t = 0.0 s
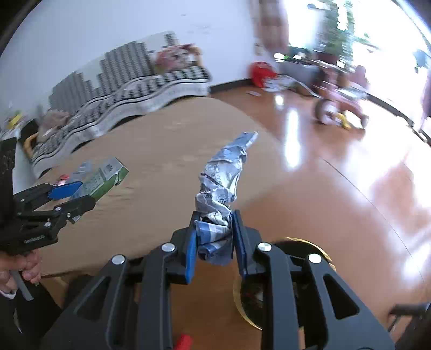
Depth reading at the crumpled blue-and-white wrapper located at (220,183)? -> 132 mm.
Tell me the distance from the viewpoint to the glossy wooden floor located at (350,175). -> 769 mm.
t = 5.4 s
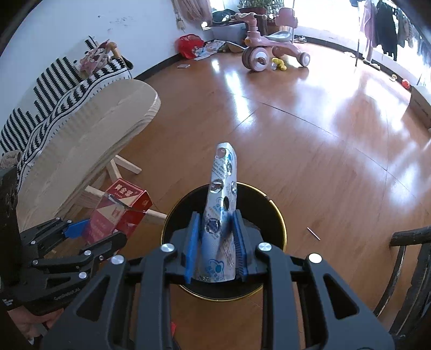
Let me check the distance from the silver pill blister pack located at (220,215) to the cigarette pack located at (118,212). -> 115 mm.
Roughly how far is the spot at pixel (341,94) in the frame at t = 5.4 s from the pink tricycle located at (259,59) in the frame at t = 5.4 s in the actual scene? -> 697 mm.
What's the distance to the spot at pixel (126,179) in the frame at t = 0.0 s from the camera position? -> 330 mm.
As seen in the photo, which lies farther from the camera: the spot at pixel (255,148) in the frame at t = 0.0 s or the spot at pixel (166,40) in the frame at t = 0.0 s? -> The spot at pixel (166,40) in the frame at t = 0.0 s.
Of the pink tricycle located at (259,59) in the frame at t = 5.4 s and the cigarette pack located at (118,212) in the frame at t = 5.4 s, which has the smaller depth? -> The cigarette pack.
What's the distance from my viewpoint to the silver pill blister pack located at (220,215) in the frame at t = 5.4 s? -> 108 mm.
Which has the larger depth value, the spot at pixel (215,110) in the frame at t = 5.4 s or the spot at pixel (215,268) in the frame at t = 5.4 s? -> The spot at pixel (215,110) in the frame at t = 5.4 s.
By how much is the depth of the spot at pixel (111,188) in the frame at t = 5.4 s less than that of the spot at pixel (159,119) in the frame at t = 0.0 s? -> 342 mm.
